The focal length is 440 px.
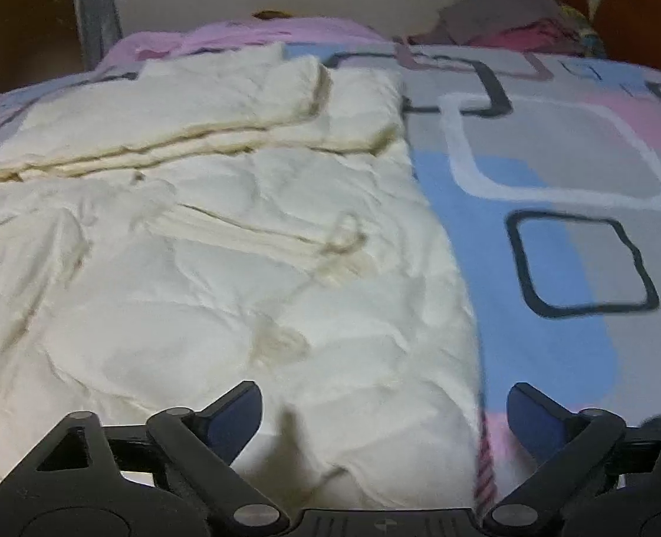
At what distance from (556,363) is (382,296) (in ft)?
0.343

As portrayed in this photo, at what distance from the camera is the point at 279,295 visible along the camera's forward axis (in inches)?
8.95

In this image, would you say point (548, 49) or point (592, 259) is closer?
point (592, 259)

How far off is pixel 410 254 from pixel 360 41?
2.505 feet

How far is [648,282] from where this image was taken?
256mm

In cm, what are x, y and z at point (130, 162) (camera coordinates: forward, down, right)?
(37.4, -9.8, -18.9)

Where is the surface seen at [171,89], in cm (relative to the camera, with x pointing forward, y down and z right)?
(43.1, -19.3, -17.7)

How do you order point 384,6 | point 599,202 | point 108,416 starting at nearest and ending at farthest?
1. point 108,416
2. point 599,202
3. point 384,6

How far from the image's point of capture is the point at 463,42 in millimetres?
1350

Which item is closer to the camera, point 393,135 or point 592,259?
point 592,259

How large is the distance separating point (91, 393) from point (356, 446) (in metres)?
0.124

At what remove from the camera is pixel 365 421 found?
16.3 centimetres

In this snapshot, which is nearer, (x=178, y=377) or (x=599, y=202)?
(x=178, y=377)

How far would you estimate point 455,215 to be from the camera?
32.1 cm

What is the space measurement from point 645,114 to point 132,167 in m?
0.664

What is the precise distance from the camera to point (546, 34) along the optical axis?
3.950 feet

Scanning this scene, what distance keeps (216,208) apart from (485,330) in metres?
0.191

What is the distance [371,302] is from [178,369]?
3.96 inches

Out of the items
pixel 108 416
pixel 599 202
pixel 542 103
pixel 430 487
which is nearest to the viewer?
pixel 430 487

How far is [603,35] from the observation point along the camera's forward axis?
1262 mm

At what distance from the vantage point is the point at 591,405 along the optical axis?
0.194 m

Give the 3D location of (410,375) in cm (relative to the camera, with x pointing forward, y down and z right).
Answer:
(17.9, 4.5, 3.3)

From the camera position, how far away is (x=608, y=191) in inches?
13.56
